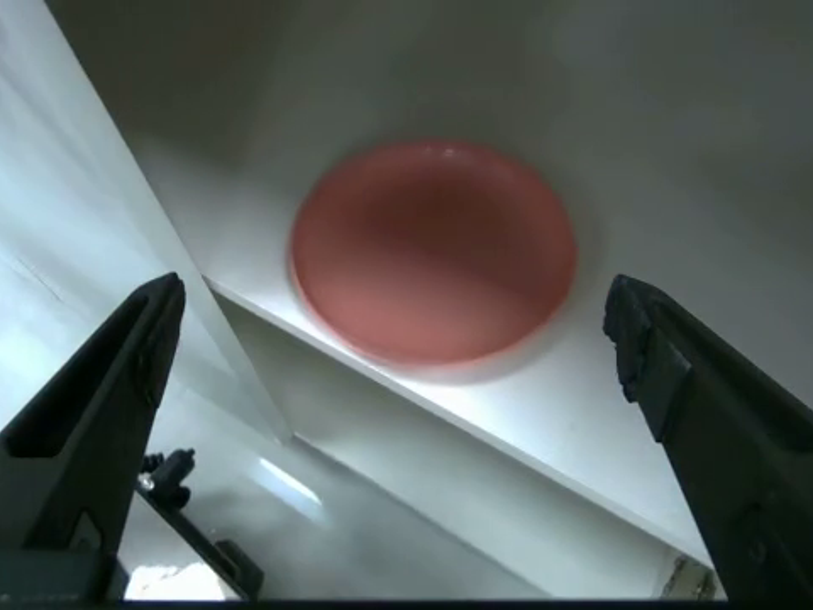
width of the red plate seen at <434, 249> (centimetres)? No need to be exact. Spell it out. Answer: seventeen centimetres
